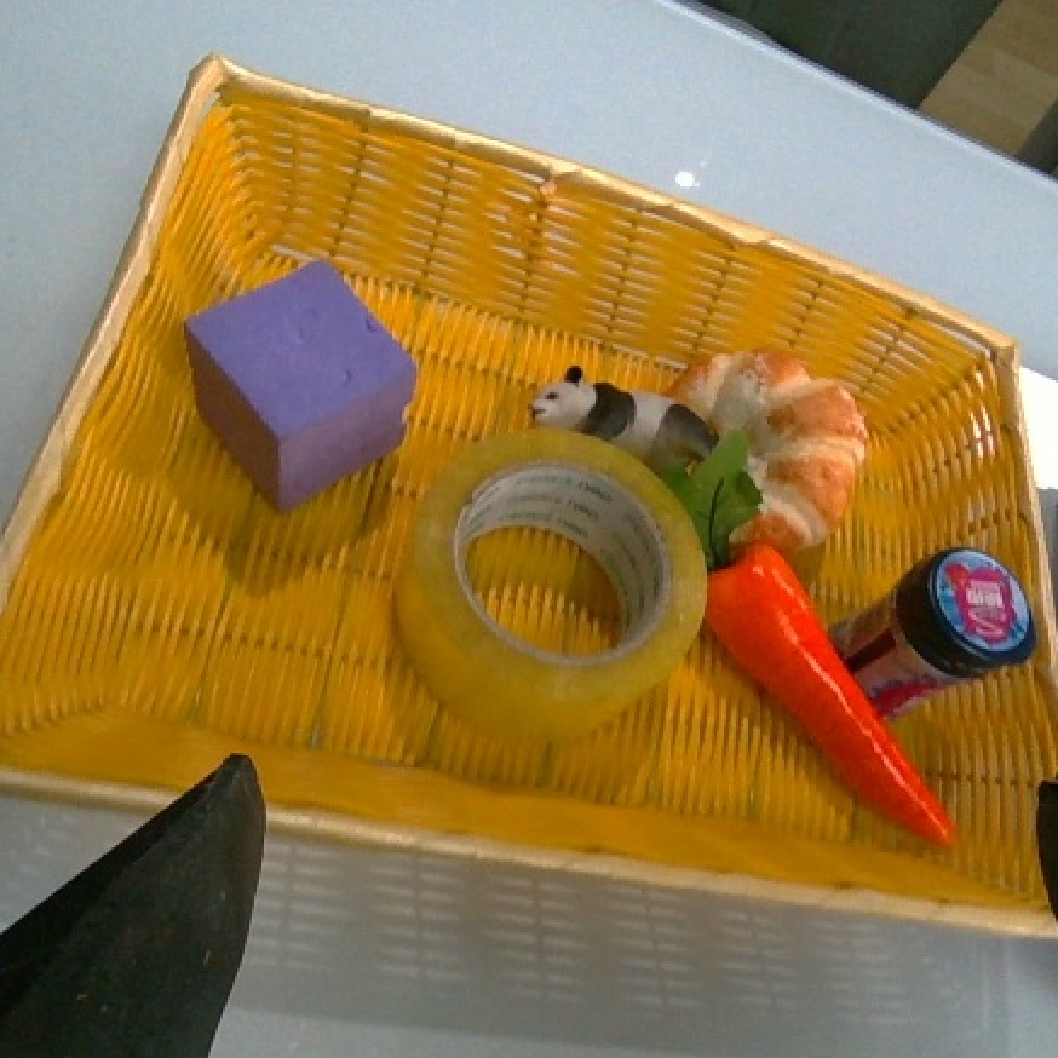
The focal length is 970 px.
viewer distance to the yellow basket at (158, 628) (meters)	0.34
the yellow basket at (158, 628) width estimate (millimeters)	378
